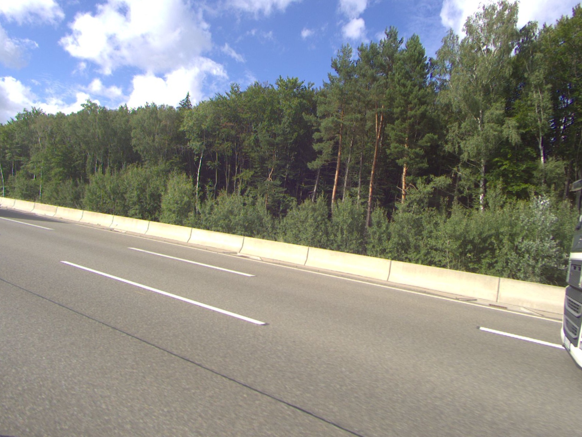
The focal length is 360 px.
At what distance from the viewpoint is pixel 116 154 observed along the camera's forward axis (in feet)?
192

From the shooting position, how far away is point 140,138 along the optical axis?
2131 inches

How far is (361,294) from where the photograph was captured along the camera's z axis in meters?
9.74

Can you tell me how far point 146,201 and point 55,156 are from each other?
25.0 metres

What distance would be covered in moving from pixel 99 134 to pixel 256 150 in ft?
98.4

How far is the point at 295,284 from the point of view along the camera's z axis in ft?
32.5

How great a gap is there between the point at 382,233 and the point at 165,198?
2473cm

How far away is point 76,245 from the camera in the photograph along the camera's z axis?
11952 millimetres

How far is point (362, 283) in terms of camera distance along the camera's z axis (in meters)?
12.2

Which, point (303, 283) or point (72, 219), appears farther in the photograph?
point (72, 219)

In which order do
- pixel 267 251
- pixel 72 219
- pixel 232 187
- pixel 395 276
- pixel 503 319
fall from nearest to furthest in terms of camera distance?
1. pixel 503 319
2. pixel 395 276
3. pixel 267 251
4. pixel 72 219
5. pixel 232 187

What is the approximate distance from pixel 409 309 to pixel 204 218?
3330 centimetres

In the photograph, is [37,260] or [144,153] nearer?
[37,260]

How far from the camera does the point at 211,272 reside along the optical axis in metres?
10.2

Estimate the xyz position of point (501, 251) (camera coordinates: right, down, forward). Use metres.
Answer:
(14.37, 2.18, 24.46)

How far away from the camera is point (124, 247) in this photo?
13529mm

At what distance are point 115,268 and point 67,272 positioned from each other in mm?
1304

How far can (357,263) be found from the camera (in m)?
14.0

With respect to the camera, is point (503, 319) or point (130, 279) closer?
point (130, 279)

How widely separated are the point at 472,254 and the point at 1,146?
90586 millimetres

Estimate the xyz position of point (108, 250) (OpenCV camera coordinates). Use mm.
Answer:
(-6108, 1040, 11962)

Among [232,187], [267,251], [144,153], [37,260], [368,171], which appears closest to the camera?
[37,260]

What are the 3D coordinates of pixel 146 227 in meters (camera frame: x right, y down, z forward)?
(-8.38, 0.53, 20.76)
